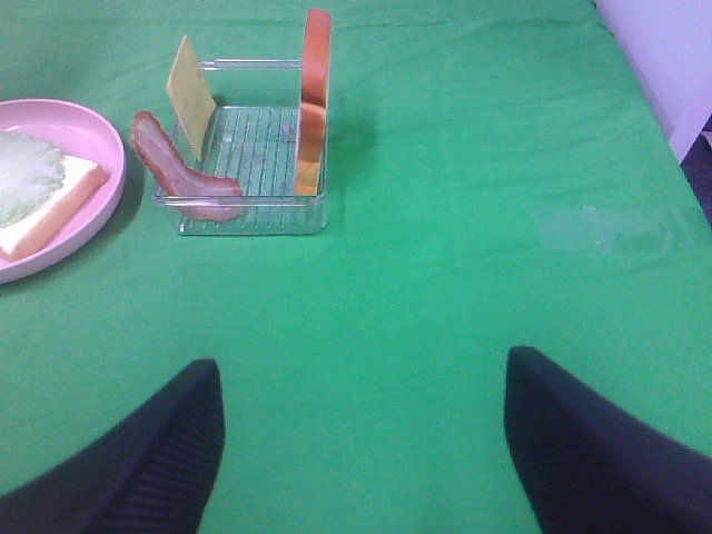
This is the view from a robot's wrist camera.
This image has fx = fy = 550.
Input: Would the gripper have to move left or right to meet the white bread slice?
Output: left
Input: Suppose you drive the end effector forward by 170 millimeters. Would you still come up short of the white bread slice?
Output: yes
Input: Can you see if the bacon near [179, 180] is left of the fingertips?
Output: yes
Input: How much approach distance remains between the fingertips and the bacon near [179, 180]?
Output: 339 millimeters
